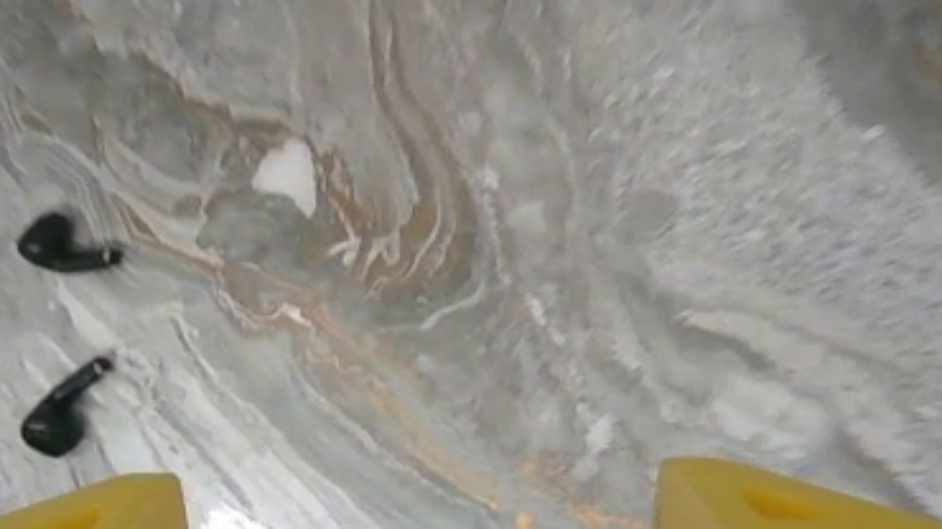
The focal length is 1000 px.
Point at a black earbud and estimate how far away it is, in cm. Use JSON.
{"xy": [52, 247], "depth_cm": 29.2}
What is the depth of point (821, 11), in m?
0.22
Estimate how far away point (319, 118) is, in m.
0.27
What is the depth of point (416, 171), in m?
0.26
